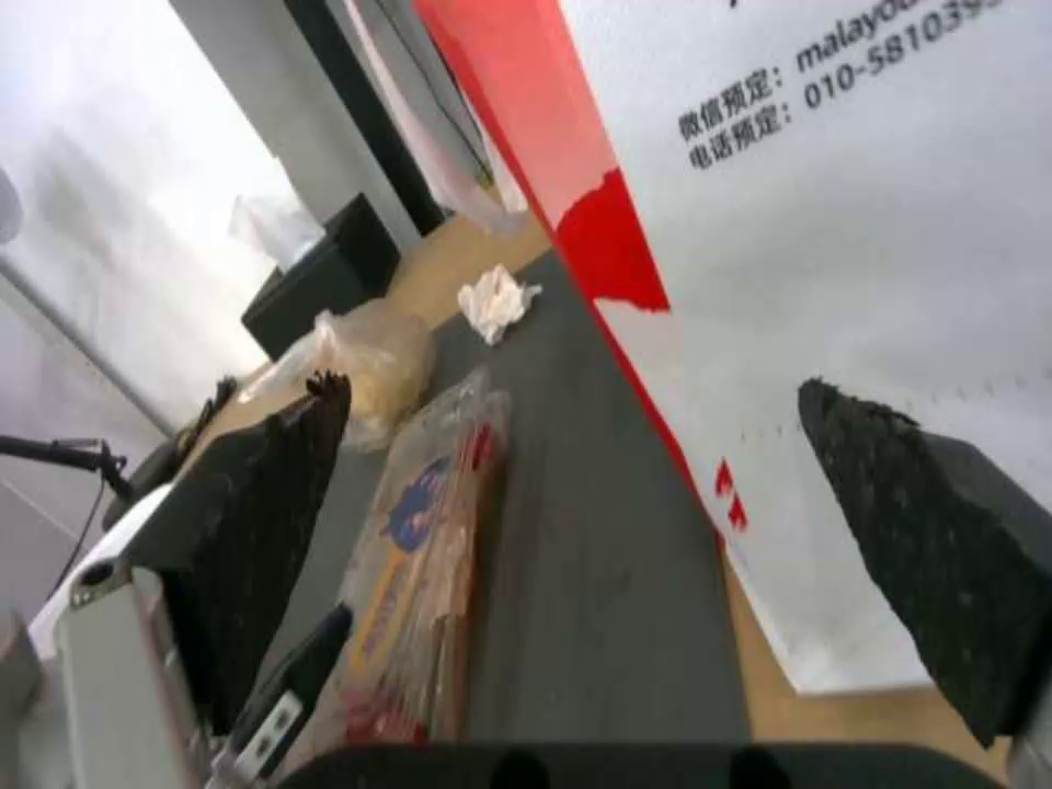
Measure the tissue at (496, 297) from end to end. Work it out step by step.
True size ≈ 5.0 cm
Edges: (478, 279), (519, 320)
Apparent size = √((519 − 478)² + (320 − 279)²) = 58 px
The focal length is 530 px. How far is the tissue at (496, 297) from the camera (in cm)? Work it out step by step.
Depth = focal length × true size / apparent size = 530 × 5.0 / 58 = 45.7 cm
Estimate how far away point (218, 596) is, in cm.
7.8
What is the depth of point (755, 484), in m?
0.158
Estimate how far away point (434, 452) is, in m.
0.381
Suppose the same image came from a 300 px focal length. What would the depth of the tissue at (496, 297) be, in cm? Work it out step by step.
Depth = focal length × true size / apparent size = 300 × 5.0 / 58 = 25.9 cm
